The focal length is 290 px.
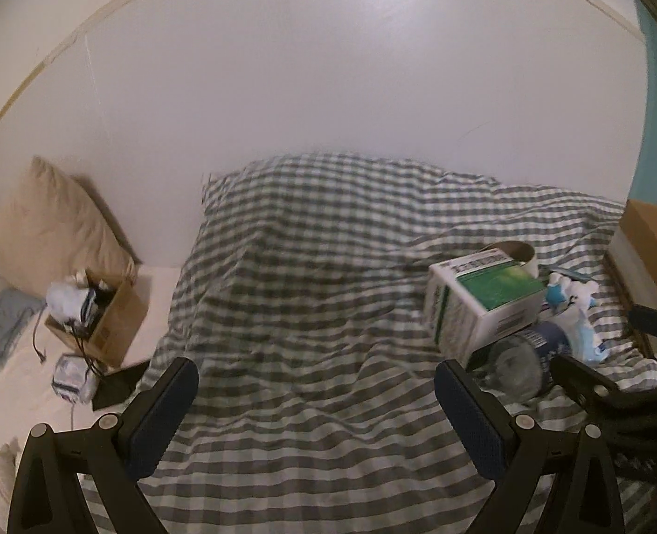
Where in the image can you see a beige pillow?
[56, 226]

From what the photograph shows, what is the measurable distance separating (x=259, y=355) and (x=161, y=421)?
0.179 metres

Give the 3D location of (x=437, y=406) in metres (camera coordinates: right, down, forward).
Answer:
(0.078, 0.098, 0.177)

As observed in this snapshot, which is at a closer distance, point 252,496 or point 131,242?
point 252,496

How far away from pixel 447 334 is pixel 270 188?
0.255m

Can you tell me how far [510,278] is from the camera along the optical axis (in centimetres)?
21.3

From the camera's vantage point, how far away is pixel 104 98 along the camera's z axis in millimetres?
345

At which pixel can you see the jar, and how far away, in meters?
(520,361), 0.175 meters

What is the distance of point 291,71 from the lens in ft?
1.119

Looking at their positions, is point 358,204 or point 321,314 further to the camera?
point 358,204

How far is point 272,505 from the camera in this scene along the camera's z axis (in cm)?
11.9

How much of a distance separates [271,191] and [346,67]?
210mm

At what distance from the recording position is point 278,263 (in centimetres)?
30.2

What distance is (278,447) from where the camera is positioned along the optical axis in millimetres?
158

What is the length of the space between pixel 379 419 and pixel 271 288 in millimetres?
169

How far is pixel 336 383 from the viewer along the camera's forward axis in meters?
0.225

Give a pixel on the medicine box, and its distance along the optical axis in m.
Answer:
(480, 301), 0.195 m

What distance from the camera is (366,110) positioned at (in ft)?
1.224

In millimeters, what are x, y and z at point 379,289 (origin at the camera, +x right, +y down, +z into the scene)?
(53, 24, 300)
